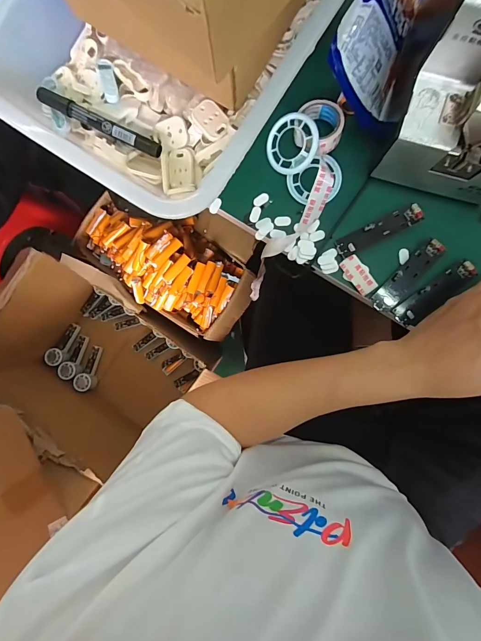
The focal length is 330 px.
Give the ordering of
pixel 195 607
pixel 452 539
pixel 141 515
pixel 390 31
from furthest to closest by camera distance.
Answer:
1. pixel 452 539
2. pixel 390 31
3. pixel 141 515
4. pixel 195 607

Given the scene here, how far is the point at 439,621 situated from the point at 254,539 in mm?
123

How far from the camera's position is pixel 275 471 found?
1.179 ft

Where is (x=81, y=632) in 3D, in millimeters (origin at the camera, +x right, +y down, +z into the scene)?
(-75, 147, 152)

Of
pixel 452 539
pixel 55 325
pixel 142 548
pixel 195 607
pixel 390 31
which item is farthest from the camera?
pixel 55 325

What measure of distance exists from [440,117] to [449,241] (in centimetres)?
12.2

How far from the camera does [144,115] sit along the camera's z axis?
347 millimetres

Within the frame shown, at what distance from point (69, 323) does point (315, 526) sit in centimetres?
105.2

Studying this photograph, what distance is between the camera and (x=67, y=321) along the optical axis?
1.070 m

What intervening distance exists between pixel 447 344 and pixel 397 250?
0.122m

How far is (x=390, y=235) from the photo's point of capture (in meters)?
0.350

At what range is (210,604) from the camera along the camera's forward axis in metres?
0.170

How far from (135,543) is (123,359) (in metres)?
0.957

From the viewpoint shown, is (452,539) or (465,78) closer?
(465,78)

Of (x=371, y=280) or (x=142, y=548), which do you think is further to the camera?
(x=371, y=280)

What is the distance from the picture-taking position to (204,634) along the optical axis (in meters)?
0.159

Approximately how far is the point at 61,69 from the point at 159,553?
451 millimetres

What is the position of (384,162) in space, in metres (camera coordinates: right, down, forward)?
(0.140, -0.154, 0.318)

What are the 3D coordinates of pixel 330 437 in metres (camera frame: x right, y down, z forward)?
(0.165, 0.214, 0.591)

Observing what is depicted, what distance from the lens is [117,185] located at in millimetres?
298

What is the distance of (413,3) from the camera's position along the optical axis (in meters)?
0.344

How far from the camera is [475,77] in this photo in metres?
0.269

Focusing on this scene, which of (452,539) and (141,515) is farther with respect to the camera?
(452,539)
